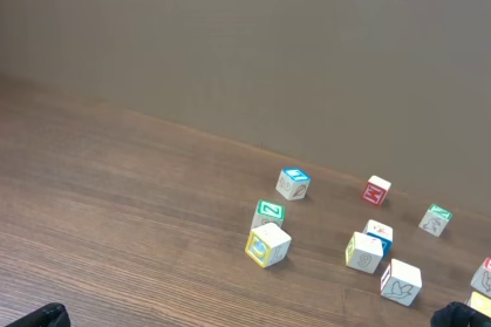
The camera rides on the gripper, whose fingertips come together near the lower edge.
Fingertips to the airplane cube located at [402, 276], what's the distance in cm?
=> approximately 31.8 cm
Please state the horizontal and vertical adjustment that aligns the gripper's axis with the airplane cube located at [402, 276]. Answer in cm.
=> right 14.2 cm, down 17.0 cm
